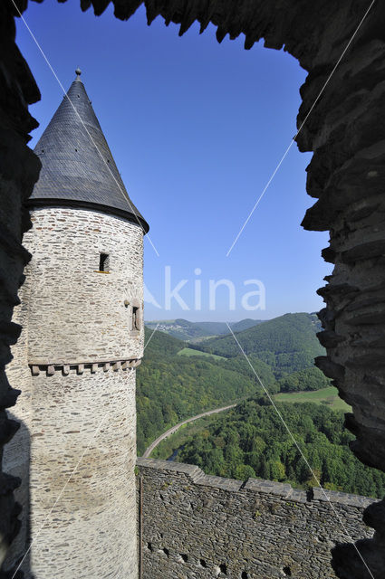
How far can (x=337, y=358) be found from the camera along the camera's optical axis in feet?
7.28

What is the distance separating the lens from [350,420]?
210cm

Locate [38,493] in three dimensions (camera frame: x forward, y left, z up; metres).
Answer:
(6.02, 2.86, -3.80)

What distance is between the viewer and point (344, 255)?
206 cm

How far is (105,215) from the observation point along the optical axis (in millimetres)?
6809

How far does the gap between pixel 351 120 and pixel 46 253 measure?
5747 millimetres

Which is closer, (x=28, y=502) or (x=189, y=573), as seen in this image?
(x=28, y=502)

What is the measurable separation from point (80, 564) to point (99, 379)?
11.3ft

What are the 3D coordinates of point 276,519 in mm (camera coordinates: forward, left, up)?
(6965, -1813, -4960)

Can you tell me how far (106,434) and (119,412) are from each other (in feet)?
1.60

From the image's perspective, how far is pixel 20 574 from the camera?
78.8 inches

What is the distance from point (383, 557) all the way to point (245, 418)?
35.5 m

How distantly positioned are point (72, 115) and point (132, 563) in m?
10.3

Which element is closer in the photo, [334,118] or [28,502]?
[334,118]

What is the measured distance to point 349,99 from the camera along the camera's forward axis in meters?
1.95

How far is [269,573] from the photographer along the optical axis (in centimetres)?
702

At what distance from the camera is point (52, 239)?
6.30 meters

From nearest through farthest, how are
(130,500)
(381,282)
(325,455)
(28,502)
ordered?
(381,282)
(28,502)
(130,500)
(325,455)

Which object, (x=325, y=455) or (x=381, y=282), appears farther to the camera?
(x=325, y=455)

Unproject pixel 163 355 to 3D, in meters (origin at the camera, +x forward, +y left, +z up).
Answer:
(65.00, 5.82, -13.37)

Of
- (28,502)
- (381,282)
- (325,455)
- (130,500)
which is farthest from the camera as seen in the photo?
(325,455)

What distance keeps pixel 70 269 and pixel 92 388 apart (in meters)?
2.39

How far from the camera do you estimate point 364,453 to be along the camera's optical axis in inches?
77.0
